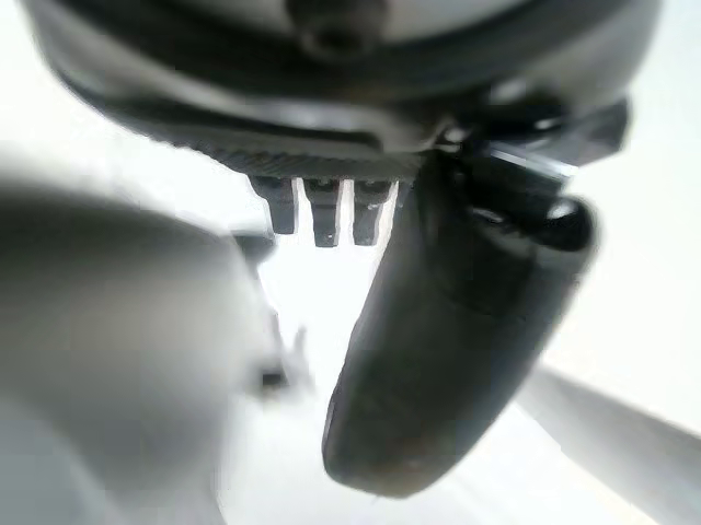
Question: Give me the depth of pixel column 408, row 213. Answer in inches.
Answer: 2.5 inches

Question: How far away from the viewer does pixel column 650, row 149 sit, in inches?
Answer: 5.6 inches

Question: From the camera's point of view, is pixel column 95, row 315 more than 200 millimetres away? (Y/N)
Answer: N

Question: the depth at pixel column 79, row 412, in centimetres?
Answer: 16.8 centimetres

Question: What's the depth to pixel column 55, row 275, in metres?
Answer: 0.112 metres

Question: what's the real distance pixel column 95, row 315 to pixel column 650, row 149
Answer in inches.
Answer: 9.1 inches

